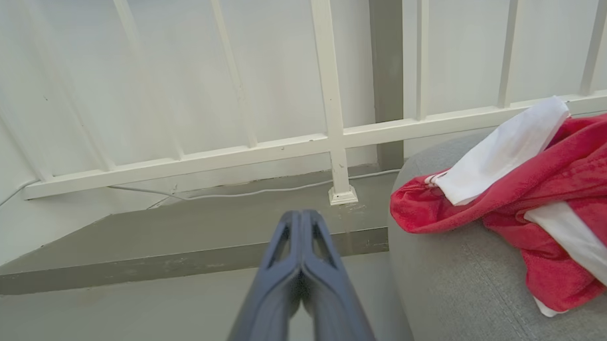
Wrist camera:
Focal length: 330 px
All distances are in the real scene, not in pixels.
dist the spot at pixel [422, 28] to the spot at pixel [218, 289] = 73 cm
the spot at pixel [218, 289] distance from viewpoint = 74 cm
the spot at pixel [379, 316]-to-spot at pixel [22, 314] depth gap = 14 cm
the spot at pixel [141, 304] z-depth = 73 cm
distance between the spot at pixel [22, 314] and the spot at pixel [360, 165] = 103 cm
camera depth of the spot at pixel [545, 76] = 98 cm
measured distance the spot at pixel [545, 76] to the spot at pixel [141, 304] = 127 cm
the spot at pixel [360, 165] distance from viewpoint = 105 cm
